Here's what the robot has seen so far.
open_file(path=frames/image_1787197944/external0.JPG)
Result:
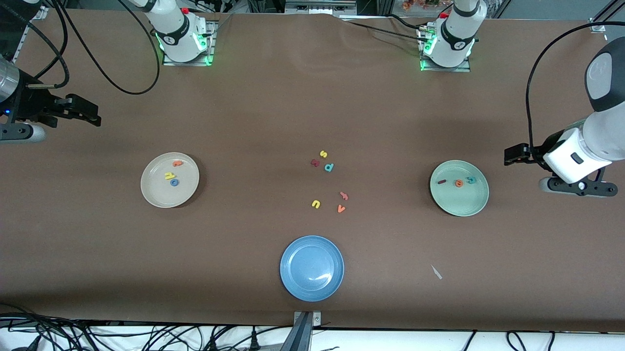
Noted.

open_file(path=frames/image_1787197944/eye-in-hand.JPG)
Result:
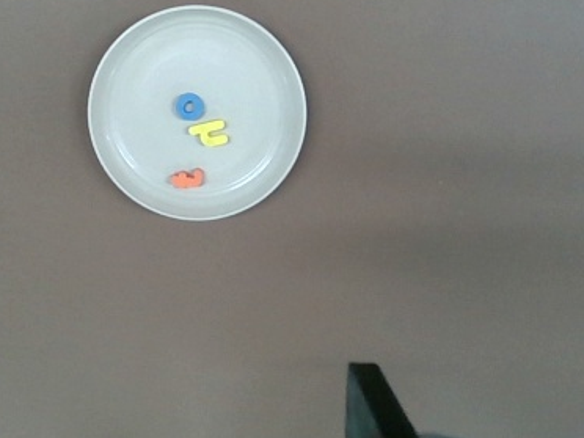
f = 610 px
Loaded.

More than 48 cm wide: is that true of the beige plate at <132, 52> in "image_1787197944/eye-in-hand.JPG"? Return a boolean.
False

